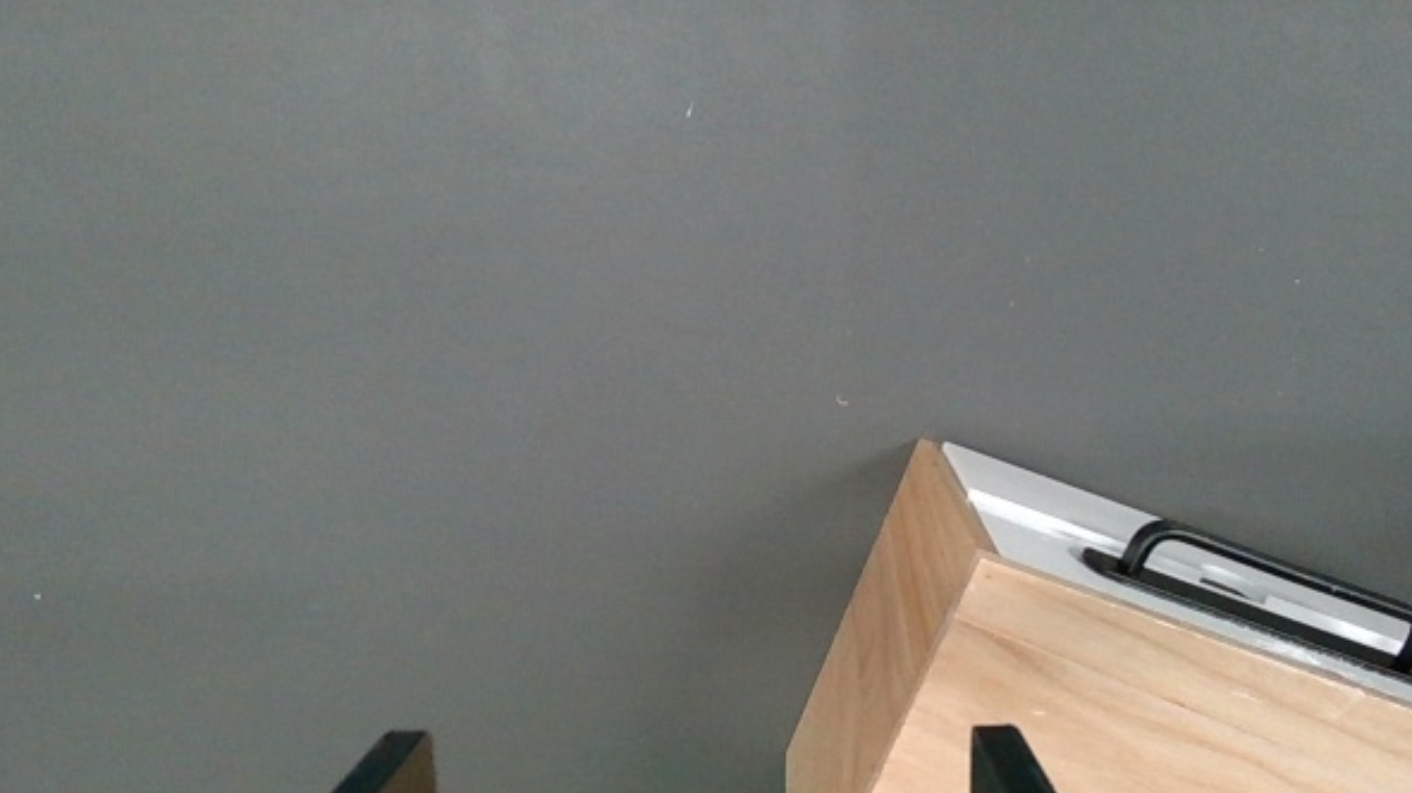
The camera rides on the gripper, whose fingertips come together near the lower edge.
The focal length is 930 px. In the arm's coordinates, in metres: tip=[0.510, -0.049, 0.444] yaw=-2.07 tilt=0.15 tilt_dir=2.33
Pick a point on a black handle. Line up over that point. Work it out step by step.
Black handle: at (1126, 567)
Going straight down, the gripper lands at: (780, 377)
Offset right in the image ≈ 0.177 m
Offset up in the image ≈ -0.073 m
Image right, in the arm's axes = (cos(yaw), sin(yaw)) = (cos(-2.07), sin(-2.07)) = (-0.479, -0.878)
Image up, in the arm's axes = (-sin(yaw), cos(yaw)) = (0.878, -0.479)
Move = offset right * image right + offset up * image up = 0.177 * (-0.479, -0.878) + (-0.073) * (0.878, -0.479) = (-0.149, -0.120) m
Goal = tip + move = (0.510, -0.049) + (-0.149, -0.120) = (0.361, -0.169) m
Distance to move = sqrt((-0.149)^2 + (-0.120)^2) = 0.191 m
Lined up already (within 0.02 m)? 0.191 >= 0.02, so no
